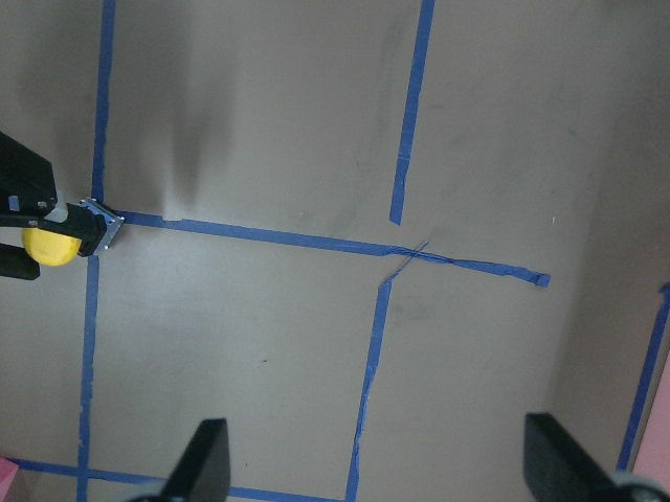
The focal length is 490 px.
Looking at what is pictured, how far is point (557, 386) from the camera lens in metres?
0.42

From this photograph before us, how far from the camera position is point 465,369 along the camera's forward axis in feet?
1.39

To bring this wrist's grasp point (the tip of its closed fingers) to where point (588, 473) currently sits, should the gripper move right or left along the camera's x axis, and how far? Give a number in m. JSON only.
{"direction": "right", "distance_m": 0.046}

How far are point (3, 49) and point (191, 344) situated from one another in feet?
0.92

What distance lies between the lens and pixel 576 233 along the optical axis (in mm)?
403

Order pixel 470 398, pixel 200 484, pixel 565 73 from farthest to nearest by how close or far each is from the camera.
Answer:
1. pixel 470 398
2. pixel 565 73
3. pixel 200 484

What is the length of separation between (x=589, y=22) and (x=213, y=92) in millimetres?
299

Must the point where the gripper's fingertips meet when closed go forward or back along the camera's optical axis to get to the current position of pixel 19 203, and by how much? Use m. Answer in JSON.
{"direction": "forward", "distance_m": 0.119}

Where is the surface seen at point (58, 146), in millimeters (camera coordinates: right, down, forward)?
(-226, -85, 394)

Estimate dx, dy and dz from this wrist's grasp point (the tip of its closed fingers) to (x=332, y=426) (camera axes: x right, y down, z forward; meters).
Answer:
(-0.016, 0.098, 0.273)

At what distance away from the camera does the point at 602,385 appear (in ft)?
1.39

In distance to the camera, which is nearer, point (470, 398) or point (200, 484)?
point (200, 484)

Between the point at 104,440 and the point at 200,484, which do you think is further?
the point at 104,440

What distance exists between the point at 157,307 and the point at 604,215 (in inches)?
15.05

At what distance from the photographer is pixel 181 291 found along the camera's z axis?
16.29 inches

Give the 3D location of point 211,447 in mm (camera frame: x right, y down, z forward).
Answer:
(-33, 51, 127)

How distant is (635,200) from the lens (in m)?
0.40

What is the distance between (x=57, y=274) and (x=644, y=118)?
1.642ft

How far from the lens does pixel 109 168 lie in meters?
0.40

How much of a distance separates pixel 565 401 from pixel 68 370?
1.436 ft

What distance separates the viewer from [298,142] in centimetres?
39.3

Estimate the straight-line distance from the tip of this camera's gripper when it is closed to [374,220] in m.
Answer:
0.26

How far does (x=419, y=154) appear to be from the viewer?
0.39 metres

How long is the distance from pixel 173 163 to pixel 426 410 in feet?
0.99

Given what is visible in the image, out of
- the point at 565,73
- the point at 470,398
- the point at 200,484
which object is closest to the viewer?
the point at 200,484

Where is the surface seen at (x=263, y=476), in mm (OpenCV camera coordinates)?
(-67, 205, 442)
